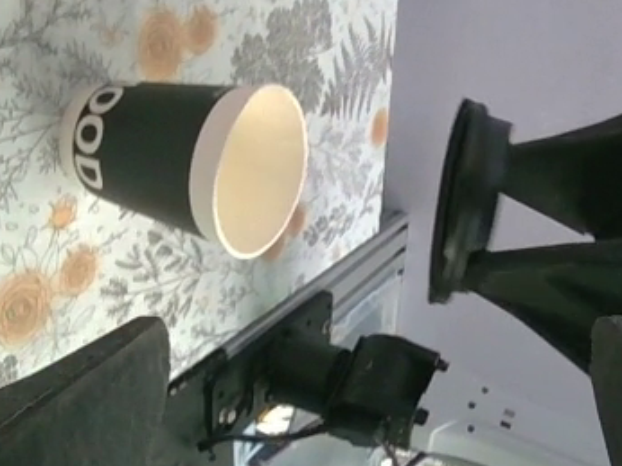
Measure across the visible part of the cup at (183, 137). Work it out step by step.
Real size ~ 7.3 cm
Edge pixels: (182, 228), (184, 84)
Size in pixels = sqrt((184 - 182)**2 + (228 - 84)**2) = 144 px
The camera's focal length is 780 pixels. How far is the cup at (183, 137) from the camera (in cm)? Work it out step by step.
Distance from the camera = focal length * real size / size in pixels = 780 * 7.3 / 144 = 39.5 cm
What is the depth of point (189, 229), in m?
0.39
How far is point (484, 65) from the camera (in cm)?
85.7
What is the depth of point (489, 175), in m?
0.31
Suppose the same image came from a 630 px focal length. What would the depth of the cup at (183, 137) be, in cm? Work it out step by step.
Distance from the camera = focal length * real size / size in pixels = 630 * 7.3 / 144 = 31.9 cm
